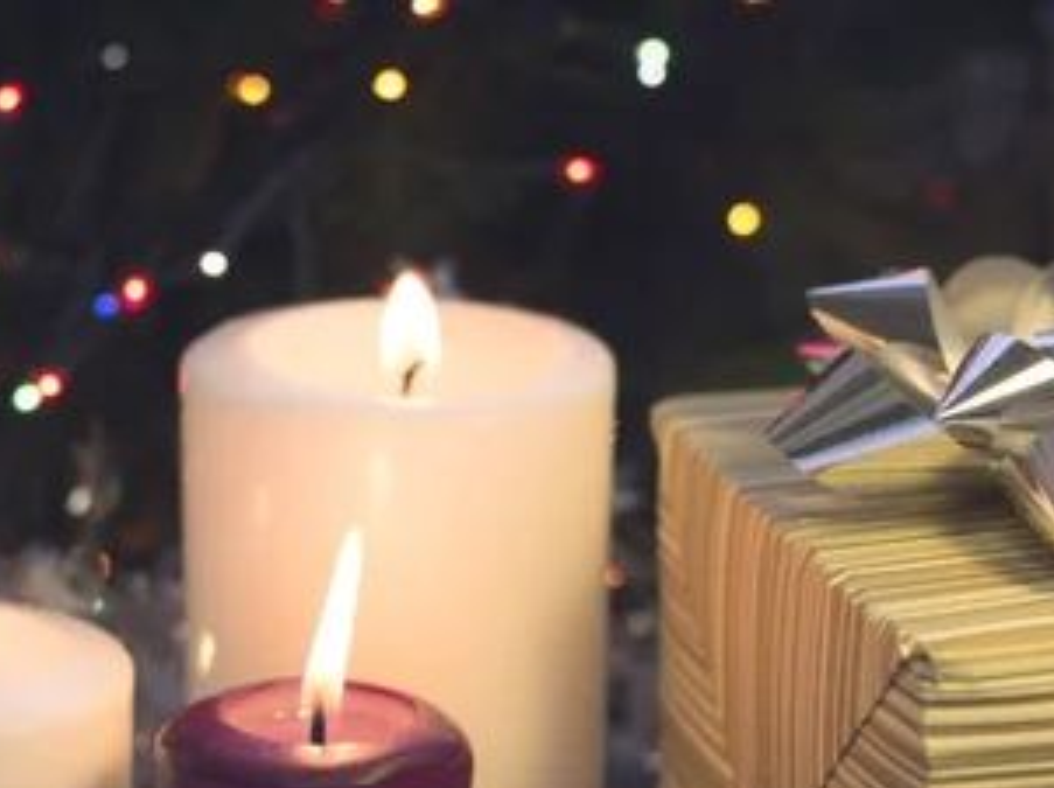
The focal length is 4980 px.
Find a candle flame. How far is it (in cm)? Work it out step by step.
Location: (334, 639)
Opposite edges: (313, 740), (355, 530)
Span in pixels = √((355 - 313)² + (740 - 530)²) = 214 px
Real span ≈ 3.8 cm
Depth = focal length · real span / span in pixels = 4980 · 3.8 / 214 = 88.4 cm
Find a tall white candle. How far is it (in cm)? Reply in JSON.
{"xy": [435, 576], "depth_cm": 92.8}
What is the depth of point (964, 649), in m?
0.820
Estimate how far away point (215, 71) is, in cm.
103.6
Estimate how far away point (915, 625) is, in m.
0.828
